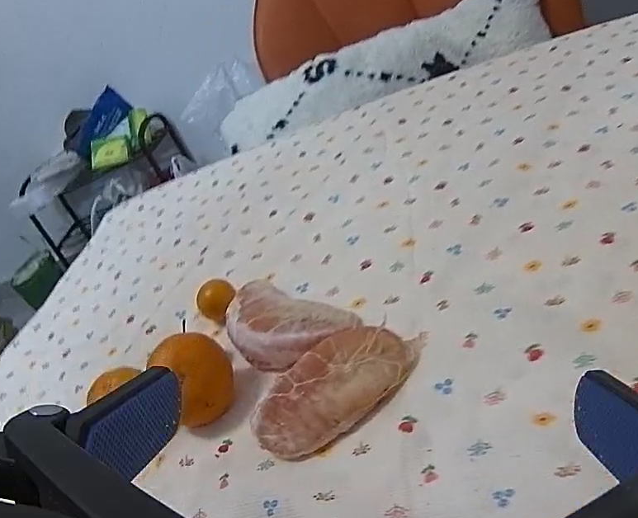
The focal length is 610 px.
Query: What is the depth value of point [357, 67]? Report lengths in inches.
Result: ~31.2 inches
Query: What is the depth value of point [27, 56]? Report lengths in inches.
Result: ~78.3 inches
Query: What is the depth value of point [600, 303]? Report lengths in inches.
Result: ~9.1 inches
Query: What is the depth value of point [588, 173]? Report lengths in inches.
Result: ~11.9 inches
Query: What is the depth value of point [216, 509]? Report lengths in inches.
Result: ~9.3 inches
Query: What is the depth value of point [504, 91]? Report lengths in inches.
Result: ~16.8 inches
